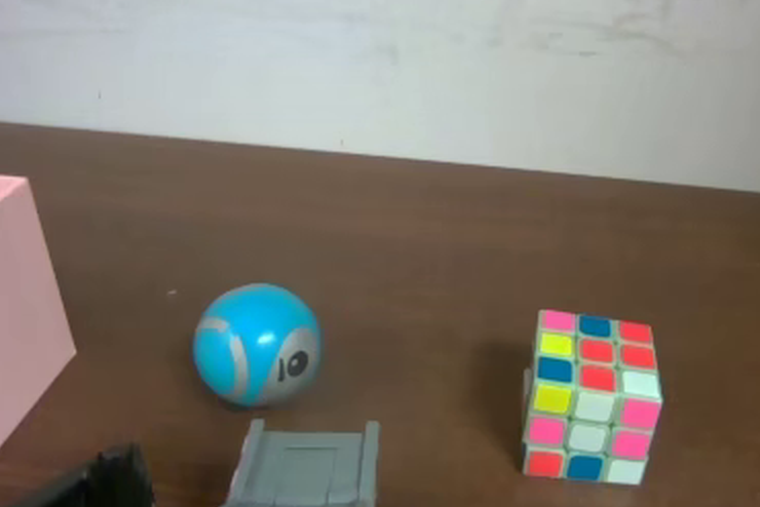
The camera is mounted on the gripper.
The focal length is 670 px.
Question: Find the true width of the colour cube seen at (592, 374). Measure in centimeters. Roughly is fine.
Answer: 6 cm

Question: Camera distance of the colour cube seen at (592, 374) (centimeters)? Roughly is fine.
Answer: 29 cm

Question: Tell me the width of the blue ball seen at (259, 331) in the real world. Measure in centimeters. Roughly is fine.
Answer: 6 cm

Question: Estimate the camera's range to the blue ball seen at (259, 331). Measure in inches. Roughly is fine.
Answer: 12 in

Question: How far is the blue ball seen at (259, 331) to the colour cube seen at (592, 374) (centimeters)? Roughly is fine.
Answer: 15 cm

